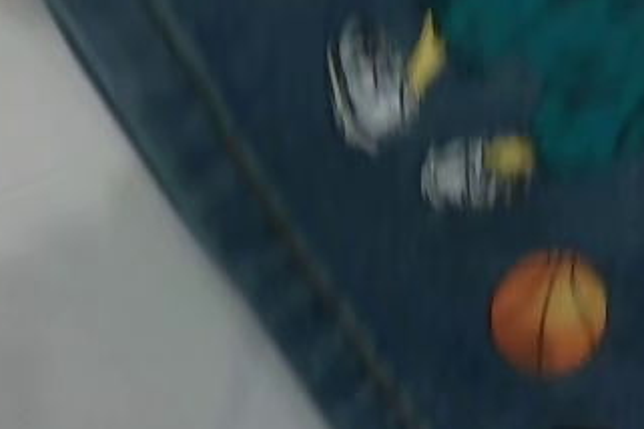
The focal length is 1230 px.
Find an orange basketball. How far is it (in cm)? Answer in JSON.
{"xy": [548, 303], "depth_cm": 28.5}
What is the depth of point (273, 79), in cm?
26.5
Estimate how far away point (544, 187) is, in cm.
27.8
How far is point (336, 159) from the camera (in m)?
0.271
